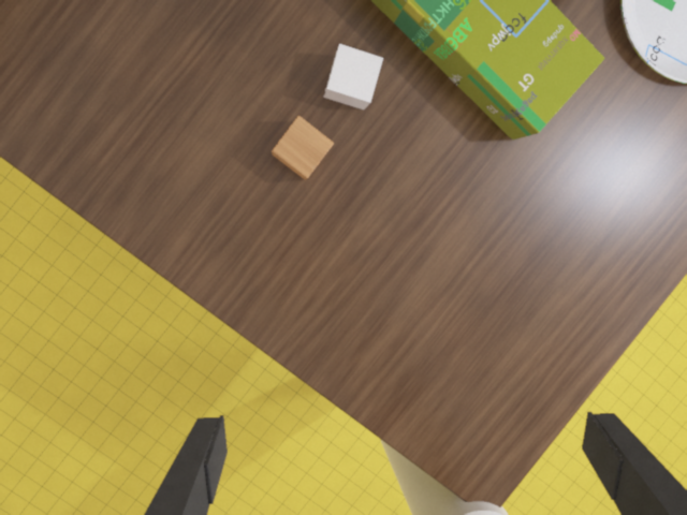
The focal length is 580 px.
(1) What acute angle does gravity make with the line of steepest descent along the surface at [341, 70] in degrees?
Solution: 90°.
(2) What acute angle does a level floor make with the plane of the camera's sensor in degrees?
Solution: 8°.
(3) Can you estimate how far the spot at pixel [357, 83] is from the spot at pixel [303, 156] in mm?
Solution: 76 mm.
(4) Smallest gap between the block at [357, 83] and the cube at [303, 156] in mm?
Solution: 32 mm.
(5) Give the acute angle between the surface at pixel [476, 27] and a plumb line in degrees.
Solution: 90°.
